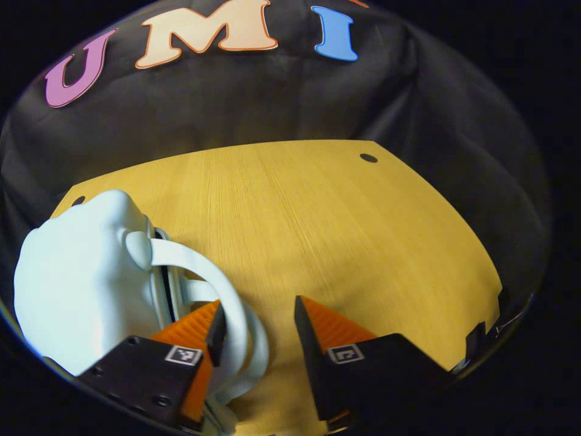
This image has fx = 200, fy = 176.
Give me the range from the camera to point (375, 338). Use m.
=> 0.074 m
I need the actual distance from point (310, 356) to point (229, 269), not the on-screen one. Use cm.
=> 18.7 cm
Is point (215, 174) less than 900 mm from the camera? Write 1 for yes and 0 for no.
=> 1
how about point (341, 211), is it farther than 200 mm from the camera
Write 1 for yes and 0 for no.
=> 1
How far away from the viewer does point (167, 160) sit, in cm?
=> 44.8 cm
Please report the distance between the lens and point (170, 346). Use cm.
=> 5.7 cm
